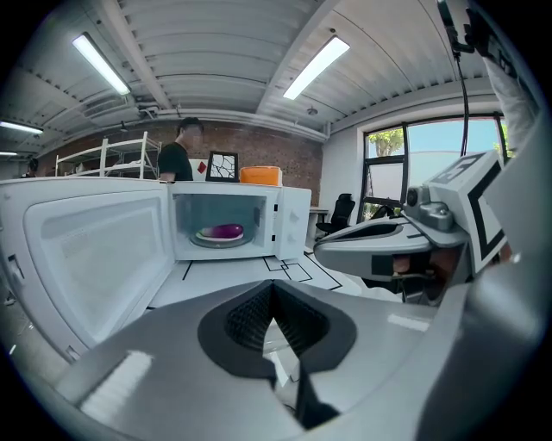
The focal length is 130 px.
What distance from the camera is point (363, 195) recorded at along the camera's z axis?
8.224 ft

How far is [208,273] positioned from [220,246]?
0.307ft

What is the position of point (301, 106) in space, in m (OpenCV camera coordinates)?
(0.552, -2.294, 2.154)

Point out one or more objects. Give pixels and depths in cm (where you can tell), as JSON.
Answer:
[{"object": "food", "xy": [227, 230], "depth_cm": 45.6}, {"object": "person", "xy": [177, 158]}]

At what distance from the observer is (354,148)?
2.343 meters

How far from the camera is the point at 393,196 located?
6.384 feet

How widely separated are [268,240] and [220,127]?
2833 mm

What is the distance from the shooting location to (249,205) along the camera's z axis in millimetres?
627

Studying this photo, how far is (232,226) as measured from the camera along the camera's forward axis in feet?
1.541

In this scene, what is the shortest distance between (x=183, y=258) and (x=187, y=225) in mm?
197

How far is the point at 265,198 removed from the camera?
0.411 m

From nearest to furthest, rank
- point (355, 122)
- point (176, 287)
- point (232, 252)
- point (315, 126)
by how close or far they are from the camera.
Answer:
point (176, 287) → point (232, 252) → point (355, 122) → point (315, 126)

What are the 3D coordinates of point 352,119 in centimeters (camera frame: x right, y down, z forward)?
(168.6, -215.1, 217.1)

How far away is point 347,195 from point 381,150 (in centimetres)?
127.5

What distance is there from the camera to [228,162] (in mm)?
450

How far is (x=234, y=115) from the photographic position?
6.668ft

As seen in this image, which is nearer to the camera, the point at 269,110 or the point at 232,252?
the point at 232,252

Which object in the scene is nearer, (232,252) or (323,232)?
(232,252)
